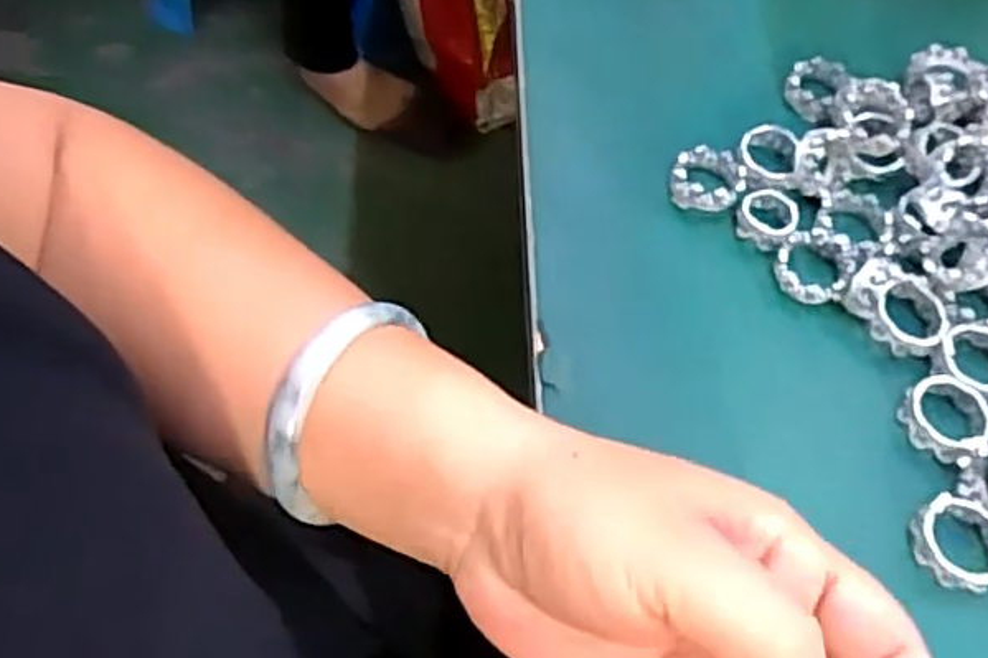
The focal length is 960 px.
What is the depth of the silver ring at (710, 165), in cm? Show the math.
Edge pixels: (668, 178), (746, 178)
Physical span ≈ 3.2 cm
Span in the image = 746 − 668 = 78 px
Depth = focal length × physical span ÷ span in the image = 960 × 3.2 ÷ 78 = 39.4 cm
